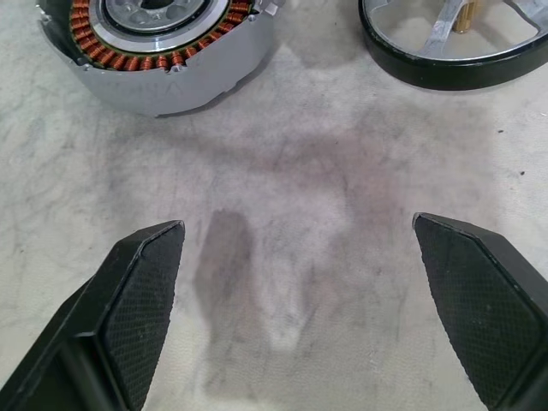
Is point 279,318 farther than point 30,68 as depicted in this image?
No

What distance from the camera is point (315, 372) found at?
0.358ft

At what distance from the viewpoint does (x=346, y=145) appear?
13.7 cm

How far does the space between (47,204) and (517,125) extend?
0.632 feet

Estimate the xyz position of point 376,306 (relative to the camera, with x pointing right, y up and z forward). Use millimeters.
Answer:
(36, -34, 115)

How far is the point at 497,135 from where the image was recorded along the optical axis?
131mm

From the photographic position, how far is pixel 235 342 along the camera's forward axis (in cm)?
11.5

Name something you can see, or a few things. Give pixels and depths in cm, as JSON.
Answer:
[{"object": "housing", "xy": [163, 51], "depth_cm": 12.6}, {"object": "wheel", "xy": [454, 51], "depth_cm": 14.5}]

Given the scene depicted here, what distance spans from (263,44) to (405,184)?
8.0cm

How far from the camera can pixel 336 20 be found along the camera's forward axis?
157 millimetres

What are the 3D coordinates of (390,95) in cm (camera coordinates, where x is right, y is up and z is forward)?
(5.2, 4.7, 14.3)

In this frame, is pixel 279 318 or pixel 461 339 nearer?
pixel 461 339

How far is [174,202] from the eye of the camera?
0.446ft

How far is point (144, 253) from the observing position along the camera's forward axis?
0.073m

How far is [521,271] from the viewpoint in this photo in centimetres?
6.5

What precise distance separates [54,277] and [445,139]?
6.39 inches

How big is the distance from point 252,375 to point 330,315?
0.107ft

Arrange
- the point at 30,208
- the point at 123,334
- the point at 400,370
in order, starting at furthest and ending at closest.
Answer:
1. the point at 30,208
2. the point at 400,370
3. the point at 123,334
